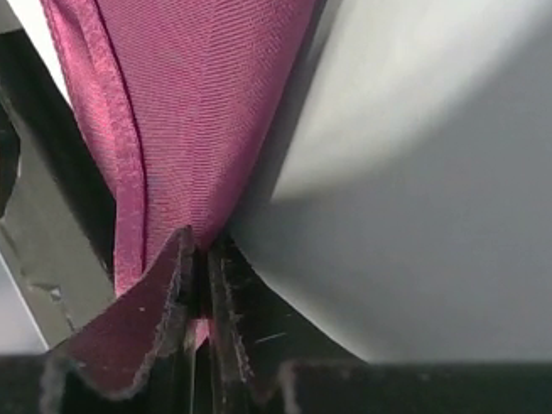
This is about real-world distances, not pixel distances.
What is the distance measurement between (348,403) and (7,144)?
0.769 feet

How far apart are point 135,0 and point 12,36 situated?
0.127 metres

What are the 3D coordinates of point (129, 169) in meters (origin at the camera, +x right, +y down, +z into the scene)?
(-0.039, -0.010, 0.170)

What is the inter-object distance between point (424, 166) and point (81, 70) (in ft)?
0.354

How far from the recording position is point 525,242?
0.090m

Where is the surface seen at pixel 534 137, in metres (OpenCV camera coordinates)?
(0.031, -0.009, 0.083)

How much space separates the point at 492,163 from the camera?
89 millimetres

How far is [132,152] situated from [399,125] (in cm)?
8.8

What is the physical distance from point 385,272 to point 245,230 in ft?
0.132

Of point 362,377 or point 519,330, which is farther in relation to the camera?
point 519,330

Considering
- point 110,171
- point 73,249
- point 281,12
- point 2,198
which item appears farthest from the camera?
point 2,198

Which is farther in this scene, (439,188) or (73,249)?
(73,249)

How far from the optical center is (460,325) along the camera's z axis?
10.5 cm

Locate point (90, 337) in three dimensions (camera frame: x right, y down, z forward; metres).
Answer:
(-0.024, 0.017, 0.084)

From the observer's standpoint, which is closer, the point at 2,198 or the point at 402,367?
the point at 402,367

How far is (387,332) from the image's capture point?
0.120 meters

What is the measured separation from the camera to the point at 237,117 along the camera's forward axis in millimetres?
121

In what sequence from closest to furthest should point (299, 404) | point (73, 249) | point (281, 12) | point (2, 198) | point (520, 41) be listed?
1. point (299, 404)
2. point (520, 41)
3. point (281, 12)
4. point (73, 249)
5. point (2, 198)

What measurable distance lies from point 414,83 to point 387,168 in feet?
0.050

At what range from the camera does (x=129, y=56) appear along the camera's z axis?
0.154m

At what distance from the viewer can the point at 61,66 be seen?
0.600 feet

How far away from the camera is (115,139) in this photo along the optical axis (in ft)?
0.557

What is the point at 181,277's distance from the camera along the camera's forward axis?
4.28 inches
